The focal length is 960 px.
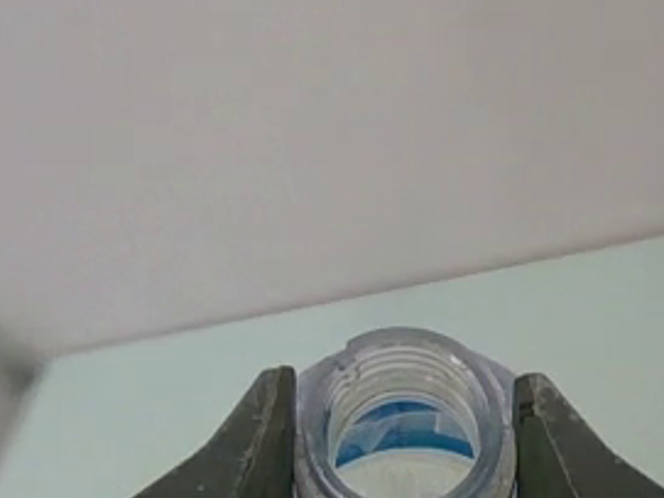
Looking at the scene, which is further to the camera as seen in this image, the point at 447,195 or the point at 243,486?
the point at 447,195

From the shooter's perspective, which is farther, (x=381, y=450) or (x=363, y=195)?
(x=363, y=195)

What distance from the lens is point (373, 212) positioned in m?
0.795

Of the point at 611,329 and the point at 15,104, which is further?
the point at 15,104

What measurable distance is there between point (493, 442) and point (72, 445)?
845mm

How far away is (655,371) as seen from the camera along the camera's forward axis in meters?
0.638

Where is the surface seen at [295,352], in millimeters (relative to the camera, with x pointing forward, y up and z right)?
(848, -91, -31)

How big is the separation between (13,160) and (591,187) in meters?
0.489

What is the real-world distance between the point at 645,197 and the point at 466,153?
5.51 inches

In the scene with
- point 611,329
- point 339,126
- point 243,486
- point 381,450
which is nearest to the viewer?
point 243,486

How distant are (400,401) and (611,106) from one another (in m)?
0.537

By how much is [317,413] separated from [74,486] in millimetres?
797

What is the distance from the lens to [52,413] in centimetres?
98.7

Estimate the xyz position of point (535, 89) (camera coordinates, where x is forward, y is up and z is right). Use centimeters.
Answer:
(65.7, 11.0, 14.1)

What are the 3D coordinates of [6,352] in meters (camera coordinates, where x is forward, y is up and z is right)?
(1.038, -0.109, -0.341)

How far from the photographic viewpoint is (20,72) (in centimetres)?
76.5

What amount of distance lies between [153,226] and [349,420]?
0.737 metres

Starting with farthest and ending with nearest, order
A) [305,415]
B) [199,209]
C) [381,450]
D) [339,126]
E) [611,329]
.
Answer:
[199,209]
[339,126]
[611,329]
[381,450]
[305,415]

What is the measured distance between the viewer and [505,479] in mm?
148

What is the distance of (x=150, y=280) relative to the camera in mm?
946

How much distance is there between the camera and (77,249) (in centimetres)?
93.3

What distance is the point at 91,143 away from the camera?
0.810 m

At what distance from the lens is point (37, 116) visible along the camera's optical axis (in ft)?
2.630
